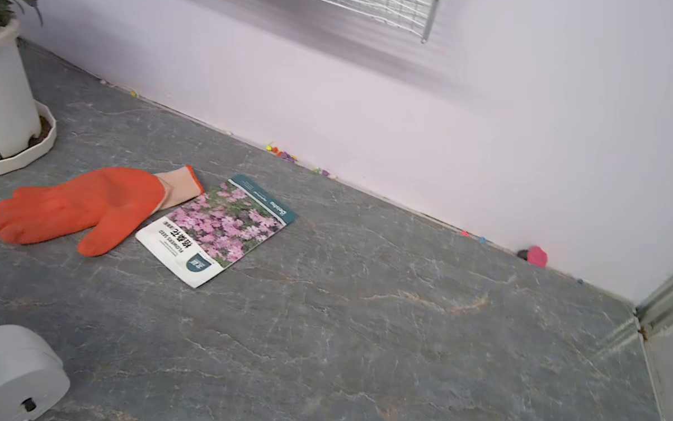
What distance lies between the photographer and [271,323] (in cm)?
41.3

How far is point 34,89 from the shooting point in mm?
621

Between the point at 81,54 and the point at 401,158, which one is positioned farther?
the point at 81,54

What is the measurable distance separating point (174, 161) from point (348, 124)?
0.879 ft

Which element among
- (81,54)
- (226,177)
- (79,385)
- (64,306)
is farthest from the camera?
(81,54)

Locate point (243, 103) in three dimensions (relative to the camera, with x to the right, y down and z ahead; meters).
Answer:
(-0.153, -0.160, 0.635)

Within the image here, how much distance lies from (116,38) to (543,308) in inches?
30.25

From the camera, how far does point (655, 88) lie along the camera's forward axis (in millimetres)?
454

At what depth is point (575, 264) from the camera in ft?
1.95

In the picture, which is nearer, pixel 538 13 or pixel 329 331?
pixel 329 331

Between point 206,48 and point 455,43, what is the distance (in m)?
0.37

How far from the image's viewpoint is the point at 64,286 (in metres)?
0.39

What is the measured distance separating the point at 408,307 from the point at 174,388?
0.28 m

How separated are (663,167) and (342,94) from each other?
43.5 cm

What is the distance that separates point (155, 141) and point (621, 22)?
24.53 inches

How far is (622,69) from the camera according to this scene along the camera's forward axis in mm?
455

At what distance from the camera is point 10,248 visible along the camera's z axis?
0.41 m

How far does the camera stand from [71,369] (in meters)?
0.34

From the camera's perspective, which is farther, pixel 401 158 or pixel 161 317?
pixel 401 158

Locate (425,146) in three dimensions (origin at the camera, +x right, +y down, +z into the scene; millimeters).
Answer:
(133, -87, 575)

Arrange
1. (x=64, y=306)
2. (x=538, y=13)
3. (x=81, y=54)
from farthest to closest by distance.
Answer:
(x=81, y=54) → (x=538, y=13) → (x=64, y=306)

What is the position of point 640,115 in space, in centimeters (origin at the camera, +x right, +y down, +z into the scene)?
(37.1, -10.6, 47.1)

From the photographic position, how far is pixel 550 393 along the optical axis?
1.388 ft
